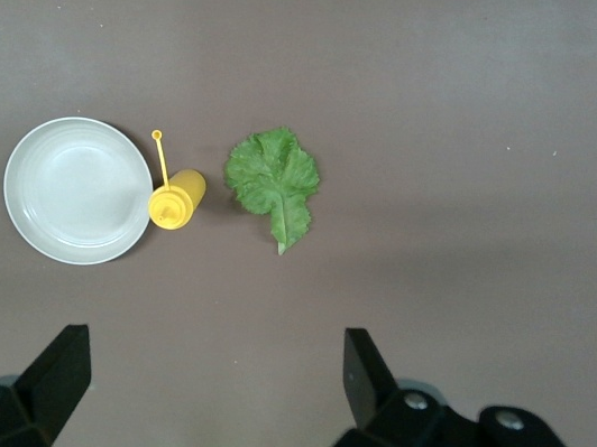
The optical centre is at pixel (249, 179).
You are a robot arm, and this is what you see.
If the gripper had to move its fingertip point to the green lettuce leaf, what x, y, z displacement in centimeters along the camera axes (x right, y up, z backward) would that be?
(4.2, 6.3, -40.8)
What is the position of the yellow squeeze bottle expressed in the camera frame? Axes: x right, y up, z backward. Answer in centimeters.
(-7.5, -2.0, -44.2)
